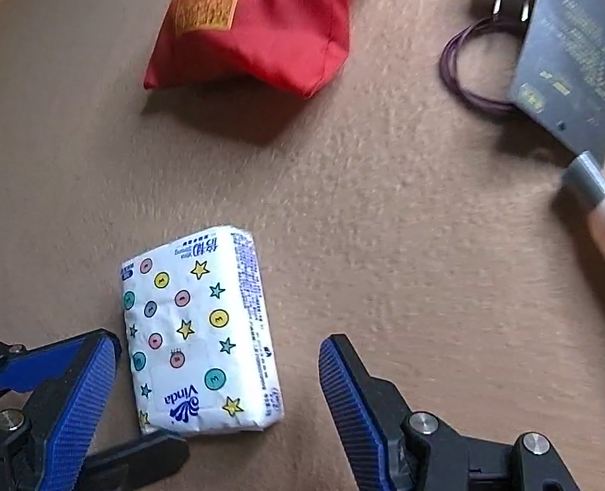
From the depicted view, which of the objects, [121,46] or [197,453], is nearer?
[197,453]

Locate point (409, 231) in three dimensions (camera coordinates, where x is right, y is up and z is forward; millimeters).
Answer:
(40, 5, 147)

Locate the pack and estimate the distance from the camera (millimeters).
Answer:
(200, 339), 134 millimeters

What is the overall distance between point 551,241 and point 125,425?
197 millimetres

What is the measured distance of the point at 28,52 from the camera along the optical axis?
0.304 m

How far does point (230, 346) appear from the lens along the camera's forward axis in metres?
0.131

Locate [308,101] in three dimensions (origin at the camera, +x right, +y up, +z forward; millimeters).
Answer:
(4, 63, 174)

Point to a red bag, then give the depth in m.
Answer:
(266, 2), 0.144 m

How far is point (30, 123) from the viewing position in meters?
0.264

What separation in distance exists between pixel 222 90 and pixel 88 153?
3.90 inches

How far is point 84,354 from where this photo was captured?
0.094m

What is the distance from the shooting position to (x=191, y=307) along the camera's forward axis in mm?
137

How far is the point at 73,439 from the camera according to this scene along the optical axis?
0.072 m

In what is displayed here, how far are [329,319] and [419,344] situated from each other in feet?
0.114

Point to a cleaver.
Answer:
(570, 42)

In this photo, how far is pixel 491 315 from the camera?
13.0cm

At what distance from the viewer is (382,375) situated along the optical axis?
139 mm

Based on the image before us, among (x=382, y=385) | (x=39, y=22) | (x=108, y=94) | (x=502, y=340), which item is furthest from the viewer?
(x=39, y=22)

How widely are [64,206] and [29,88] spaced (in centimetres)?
15.9

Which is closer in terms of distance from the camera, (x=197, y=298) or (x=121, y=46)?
(x=197, y=298)
